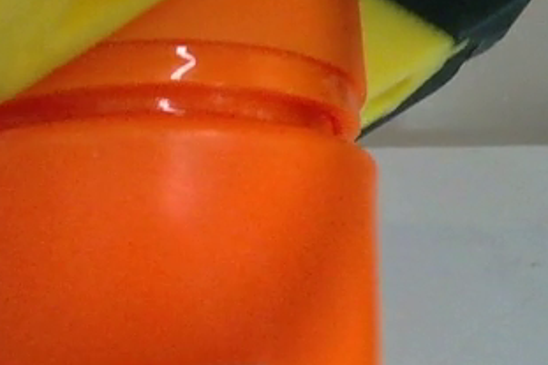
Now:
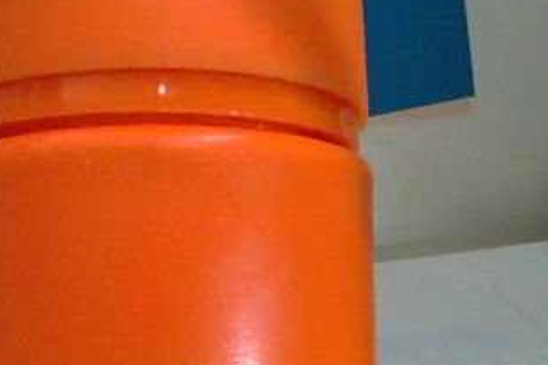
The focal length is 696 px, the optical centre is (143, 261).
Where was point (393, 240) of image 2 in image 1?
[487, 125]
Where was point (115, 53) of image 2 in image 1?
moved
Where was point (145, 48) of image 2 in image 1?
moved
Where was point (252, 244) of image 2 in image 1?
moved
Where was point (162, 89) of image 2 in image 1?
moved
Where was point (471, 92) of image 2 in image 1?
out of view
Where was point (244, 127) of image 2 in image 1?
moved
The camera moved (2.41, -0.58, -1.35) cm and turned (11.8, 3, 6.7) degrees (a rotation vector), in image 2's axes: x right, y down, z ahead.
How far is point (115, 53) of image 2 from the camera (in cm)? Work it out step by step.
Match in image 1: it moved, so can't triangulate
Estimated depth ≈ 5.9 cm
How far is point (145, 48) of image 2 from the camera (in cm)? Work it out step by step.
Match in image 1: it moved, so can't triangulate
Estimated depth ≈ 5.9 cm
